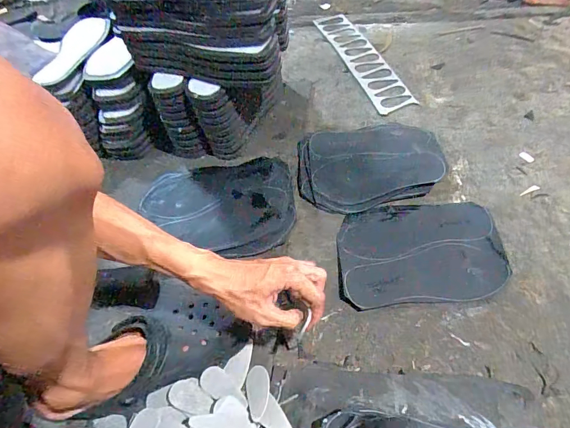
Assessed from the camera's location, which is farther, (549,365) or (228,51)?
(228,51)

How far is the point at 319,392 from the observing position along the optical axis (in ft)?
1.557

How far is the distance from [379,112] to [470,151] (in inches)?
8.21

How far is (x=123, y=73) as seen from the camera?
68.4 cm

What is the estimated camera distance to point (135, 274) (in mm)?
595

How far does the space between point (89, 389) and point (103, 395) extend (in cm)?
3.3

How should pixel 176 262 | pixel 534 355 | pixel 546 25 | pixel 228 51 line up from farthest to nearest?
pixel 546 25, pixel 228 51, pixel 534 355, pixel 176 262

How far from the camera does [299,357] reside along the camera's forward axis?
52.1 centimetres

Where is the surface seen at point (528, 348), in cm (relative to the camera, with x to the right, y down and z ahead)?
(33.7, 18.7, 48.1)

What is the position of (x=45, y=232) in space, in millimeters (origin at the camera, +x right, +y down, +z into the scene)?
(-119, 9, 199)

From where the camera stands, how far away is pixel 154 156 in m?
0.756

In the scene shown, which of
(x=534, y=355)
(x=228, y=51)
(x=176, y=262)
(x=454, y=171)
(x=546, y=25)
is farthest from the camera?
(x=546, y=25)

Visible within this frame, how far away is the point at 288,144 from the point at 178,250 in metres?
0.362

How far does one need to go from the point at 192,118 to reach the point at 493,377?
2.091ft

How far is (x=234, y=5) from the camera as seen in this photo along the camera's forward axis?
0.557m

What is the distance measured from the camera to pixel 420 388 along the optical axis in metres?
0.465

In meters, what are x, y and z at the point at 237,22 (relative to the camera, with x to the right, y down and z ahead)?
(-0.071, -0.293, 0.577)

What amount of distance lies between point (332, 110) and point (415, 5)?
595 millimetres

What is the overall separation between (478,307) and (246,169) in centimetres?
46.2

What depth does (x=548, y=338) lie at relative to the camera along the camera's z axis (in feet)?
1.595

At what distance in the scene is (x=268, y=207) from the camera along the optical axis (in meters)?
0.655

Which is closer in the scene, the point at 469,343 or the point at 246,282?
the point at 246,282

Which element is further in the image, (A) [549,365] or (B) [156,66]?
(B) [156,66]
